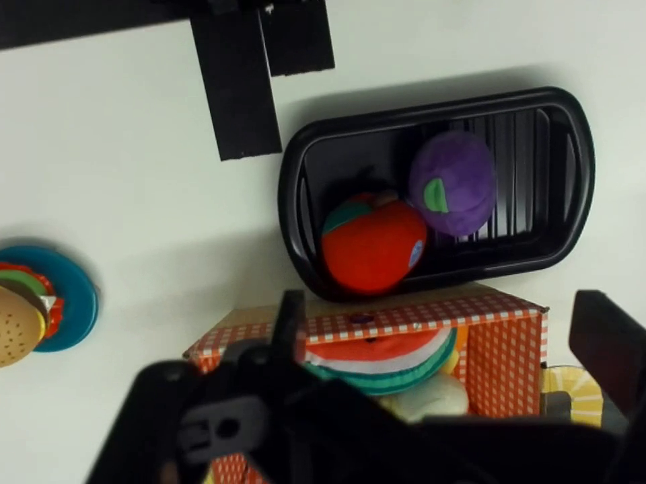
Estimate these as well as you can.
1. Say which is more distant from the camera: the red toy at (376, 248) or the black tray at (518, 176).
black tray
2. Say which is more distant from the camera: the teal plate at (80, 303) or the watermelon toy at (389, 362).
teal plate
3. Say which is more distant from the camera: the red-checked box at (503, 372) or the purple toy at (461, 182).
red-checked box
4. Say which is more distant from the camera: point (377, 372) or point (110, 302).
point (110, 302)
